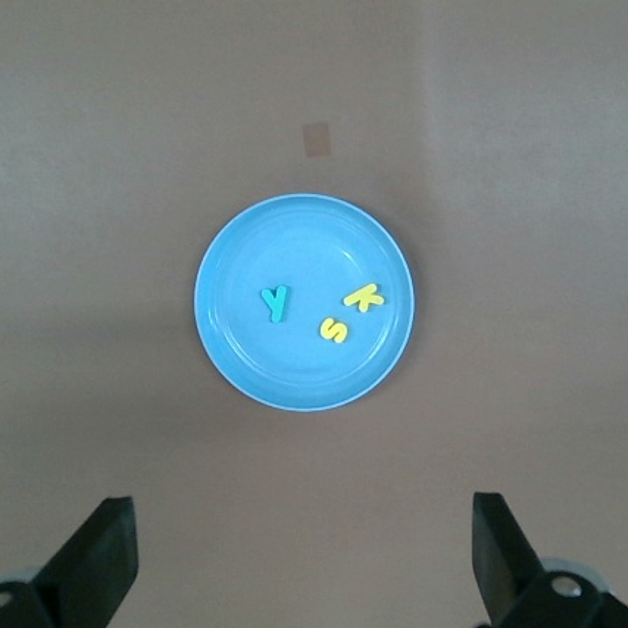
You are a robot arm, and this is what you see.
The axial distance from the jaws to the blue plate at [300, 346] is 37.0 cm.
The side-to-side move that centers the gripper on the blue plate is 3.0 cm left.
